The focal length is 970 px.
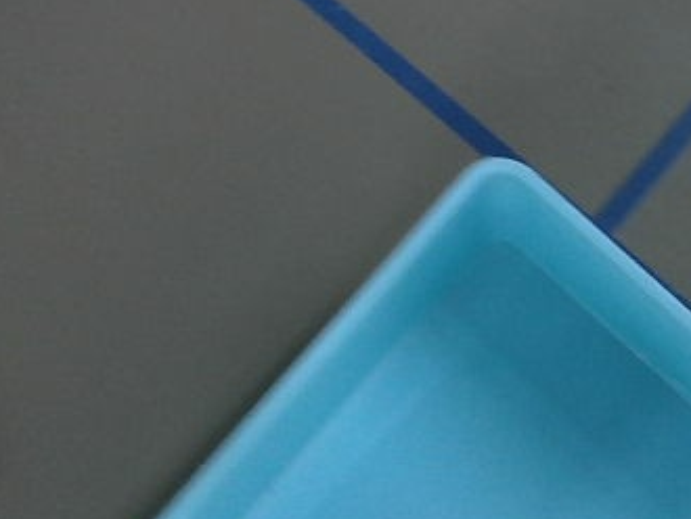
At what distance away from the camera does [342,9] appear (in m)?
0.409

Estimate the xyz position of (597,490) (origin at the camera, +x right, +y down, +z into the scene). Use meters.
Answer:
(0.099, 0.091, 0.379)

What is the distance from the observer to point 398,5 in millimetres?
409

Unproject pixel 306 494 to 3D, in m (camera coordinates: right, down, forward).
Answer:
(-0.014, 0.092, 0.393)

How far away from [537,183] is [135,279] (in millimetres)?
176

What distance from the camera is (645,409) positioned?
37.9cm

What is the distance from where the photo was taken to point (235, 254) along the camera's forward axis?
40.8cm

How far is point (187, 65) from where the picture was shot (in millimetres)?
417

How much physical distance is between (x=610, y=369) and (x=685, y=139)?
101mm

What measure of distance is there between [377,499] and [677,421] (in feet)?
0.401

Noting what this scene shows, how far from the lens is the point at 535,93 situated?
39.9cm

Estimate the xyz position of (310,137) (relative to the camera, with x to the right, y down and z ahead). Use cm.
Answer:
(-1.4, -5.2, 40.8)

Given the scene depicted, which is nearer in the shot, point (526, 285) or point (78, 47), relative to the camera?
point (526, 285)

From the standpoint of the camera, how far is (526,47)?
40.0cm

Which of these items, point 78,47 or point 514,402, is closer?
point 514,402

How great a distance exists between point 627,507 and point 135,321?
0.691 ft

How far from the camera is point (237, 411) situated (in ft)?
1.320

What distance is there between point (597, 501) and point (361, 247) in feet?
0.451

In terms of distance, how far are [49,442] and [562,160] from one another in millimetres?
237

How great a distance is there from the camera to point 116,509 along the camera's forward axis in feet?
1.329
